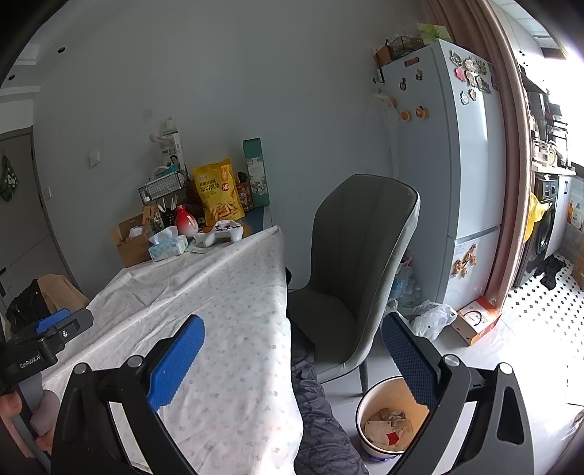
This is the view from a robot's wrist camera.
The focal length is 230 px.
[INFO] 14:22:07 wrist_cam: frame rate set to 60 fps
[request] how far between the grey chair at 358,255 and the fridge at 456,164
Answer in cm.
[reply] 55.3
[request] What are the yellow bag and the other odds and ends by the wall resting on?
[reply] A table with a pale cloth
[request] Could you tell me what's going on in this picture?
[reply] A gripper with black and blue fingers is held up in a home dining area, with a cloth-covered table, a grey chair, a fridge covered in magnets and a kitchen area off to the right.
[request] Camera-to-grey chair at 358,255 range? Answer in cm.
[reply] 68.8
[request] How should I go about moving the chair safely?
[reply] Hold it firmly by its tall backrest and lift it clear of the floor rather than dragging it.
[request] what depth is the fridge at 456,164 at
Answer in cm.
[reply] 65.0
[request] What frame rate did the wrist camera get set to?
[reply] The wrist camera was set to 60 fps.
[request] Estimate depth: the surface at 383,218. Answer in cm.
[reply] 54.7
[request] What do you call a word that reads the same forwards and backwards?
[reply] A palindrome
